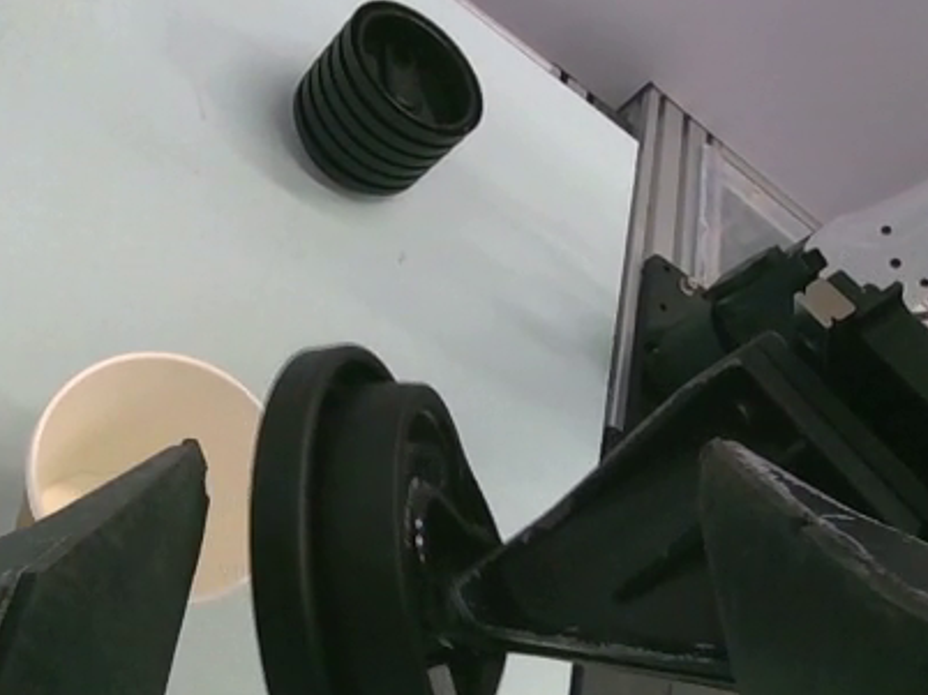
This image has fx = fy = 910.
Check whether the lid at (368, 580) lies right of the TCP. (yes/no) no
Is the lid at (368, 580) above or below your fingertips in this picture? below
